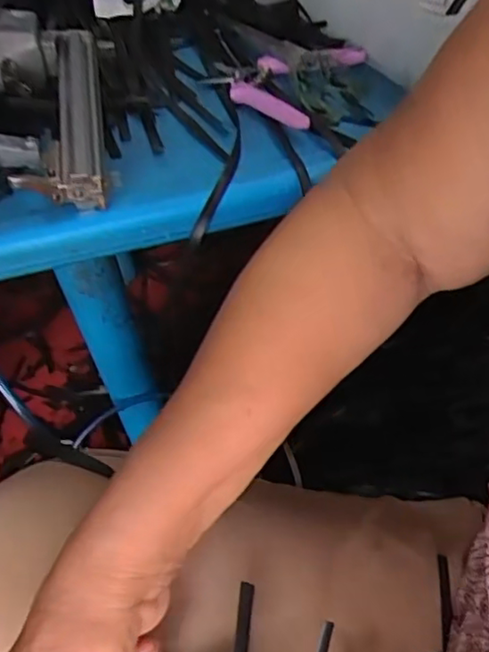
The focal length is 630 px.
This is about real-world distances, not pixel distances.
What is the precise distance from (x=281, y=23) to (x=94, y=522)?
0.62m

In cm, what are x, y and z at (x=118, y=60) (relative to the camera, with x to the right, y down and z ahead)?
(-11.9, -24.8, 63.7)

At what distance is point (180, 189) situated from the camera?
0.52m

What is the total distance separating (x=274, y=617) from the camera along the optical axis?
0.33m

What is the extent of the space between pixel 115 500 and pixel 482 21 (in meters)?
0.22

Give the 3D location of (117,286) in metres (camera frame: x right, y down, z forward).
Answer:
(-0.127, -0.038, 0.647)

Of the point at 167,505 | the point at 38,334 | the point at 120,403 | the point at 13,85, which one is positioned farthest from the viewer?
the point at 38,334

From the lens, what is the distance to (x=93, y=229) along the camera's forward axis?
50.6cm

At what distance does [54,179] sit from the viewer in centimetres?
48.8

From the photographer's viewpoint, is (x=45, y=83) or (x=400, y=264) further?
(x=45, y=83)

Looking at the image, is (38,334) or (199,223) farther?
(38,334)

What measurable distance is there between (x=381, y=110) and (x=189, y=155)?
0.17m

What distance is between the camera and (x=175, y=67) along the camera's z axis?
0.65 m

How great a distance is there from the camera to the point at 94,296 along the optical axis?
2.035 feet

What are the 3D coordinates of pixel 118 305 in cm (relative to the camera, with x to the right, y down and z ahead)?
(-12.8, -1.9, 65.5)

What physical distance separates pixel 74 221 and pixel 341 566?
12.97 inches

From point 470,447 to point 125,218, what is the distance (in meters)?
0.53

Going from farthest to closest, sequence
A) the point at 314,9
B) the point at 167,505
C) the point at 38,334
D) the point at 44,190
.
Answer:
the point at 38,334 → the point at 314,9 → the point at 44,190 → the point at 167,505

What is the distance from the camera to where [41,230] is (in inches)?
19.91

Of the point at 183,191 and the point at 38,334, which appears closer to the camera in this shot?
the point at 183,191

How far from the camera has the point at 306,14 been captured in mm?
689

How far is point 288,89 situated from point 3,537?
0.45 meters

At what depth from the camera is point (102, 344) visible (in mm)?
686
